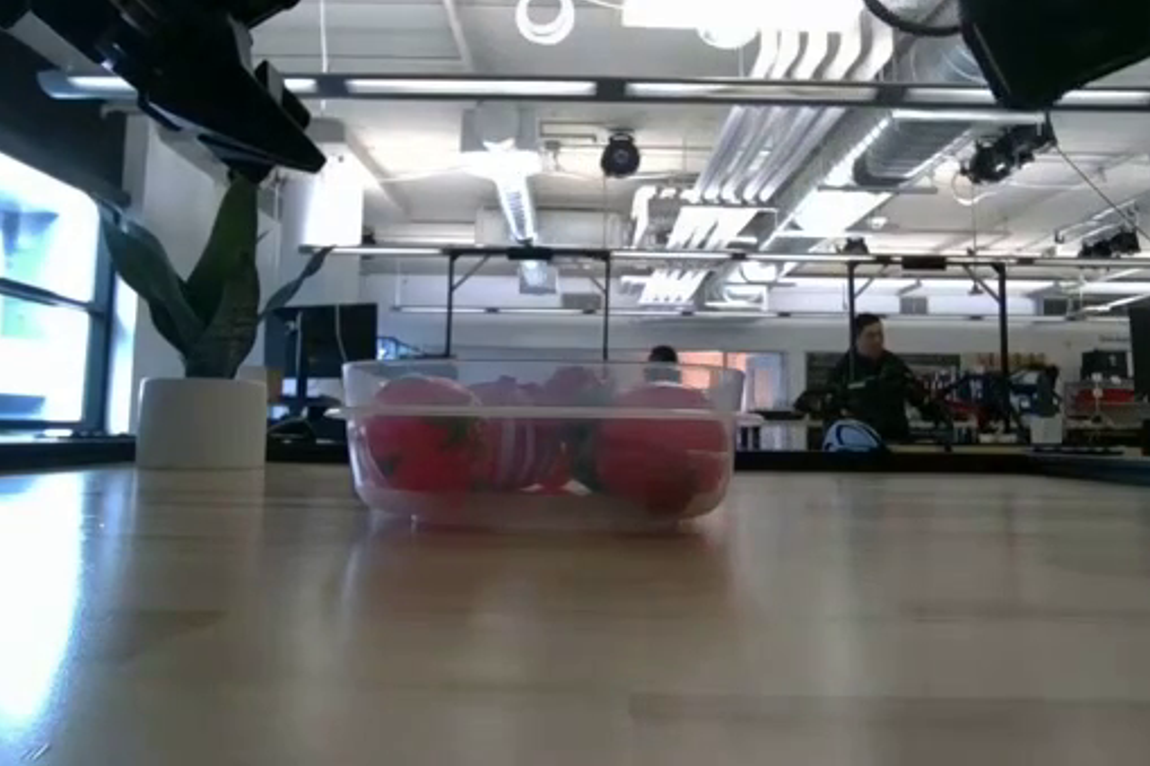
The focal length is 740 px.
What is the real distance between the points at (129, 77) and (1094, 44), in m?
0.414
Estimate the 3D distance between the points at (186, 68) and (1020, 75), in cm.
36.0
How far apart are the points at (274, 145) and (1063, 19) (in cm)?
33.9
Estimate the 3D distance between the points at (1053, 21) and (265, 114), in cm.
34.1
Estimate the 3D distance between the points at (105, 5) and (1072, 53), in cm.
38.5
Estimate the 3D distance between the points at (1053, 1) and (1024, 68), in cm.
2.3
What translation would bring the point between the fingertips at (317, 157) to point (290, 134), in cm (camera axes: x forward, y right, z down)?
-0.9, -1.1, -0.9
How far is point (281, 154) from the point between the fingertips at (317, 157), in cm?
1.8
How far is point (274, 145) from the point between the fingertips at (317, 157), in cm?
2.1
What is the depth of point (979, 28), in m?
0.200
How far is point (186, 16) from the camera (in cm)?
36.2
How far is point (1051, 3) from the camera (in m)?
0.195
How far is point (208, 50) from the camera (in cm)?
36.9
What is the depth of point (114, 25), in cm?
37.6
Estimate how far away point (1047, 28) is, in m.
0.202
